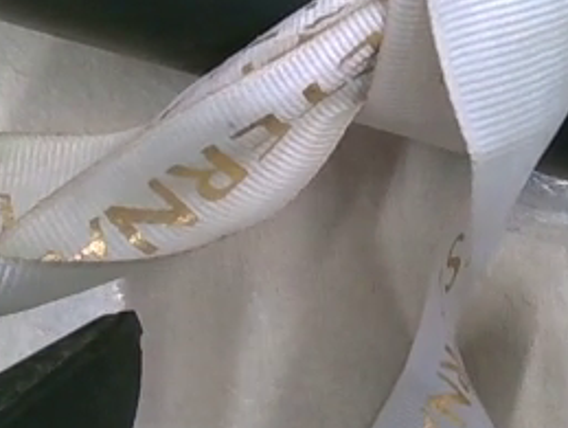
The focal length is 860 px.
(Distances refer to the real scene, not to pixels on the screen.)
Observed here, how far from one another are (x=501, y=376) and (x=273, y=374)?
0.046m

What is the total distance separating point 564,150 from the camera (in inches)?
5.06

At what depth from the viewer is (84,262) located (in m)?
0.104

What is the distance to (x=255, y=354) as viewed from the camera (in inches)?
6.72

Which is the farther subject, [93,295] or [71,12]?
[93,295]

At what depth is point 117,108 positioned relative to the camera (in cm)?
16.4

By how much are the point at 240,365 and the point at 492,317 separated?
0.051 meters

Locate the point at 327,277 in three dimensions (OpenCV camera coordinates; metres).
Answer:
(0.009, 0.012, 0.167)

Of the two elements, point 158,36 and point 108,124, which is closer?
point 158,36

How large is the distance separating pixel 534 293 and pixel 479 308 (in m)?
0.011

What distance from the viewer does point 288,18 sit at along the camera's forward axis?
0.108 metres

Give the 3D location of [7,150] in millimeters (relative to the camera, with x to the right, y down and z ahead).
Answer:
(-39, -9, 129)

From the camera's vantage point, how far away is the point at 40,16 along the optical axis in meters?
0.123

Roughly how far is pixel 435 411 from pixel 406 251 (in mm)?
33

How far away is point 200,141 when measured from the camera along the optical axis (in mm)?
109

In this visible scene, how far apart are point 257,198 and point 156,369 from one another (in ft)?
0.229

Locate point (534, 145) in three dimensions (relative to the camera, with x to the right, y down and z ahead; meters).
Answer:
(0.031, -0.008, 0.103)

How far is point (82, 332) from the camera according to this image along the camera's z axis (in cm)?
13.8

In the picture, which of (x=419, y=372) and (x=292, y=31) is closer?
(x=292, y=31)

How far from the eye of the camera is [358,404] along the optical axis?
0.560 ft

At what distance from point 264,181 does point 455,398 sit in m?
0.076
